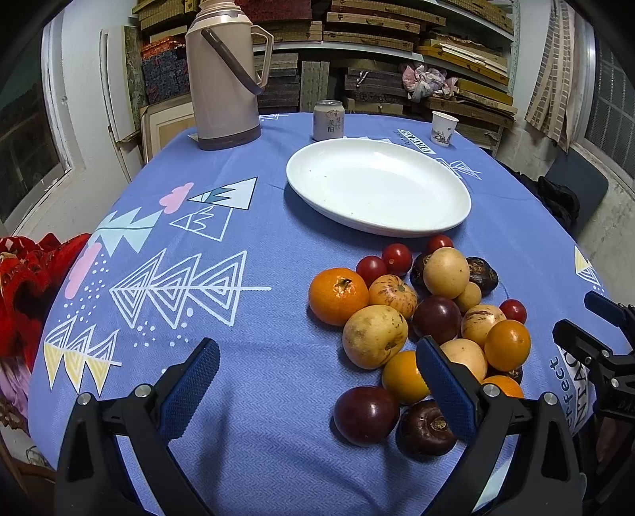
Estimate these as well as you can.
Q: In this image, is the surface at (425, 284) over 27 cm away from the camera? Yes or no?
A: No
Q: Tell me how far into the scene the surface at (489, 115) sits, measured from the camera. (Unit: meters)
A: It's 1.07 m away.
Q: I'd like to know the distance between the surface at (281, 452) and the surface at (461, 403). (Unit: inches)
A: ~5 in
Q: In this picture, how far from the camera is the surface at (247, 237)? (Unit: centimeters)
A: Depth: 26 cm.
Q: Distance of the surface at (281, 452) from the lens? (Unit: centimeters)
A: It's 12 cm away.
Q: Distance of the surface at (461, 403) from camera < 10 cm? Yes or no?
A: Yes
